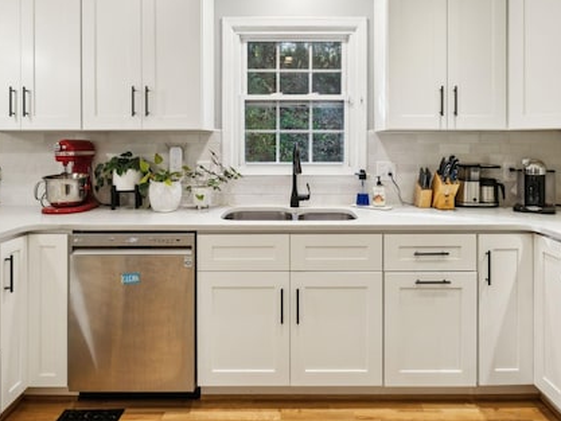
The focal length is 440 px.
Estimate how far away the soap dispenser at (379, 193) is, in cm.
273.3
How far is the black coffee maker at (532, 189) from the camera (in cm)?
253.9
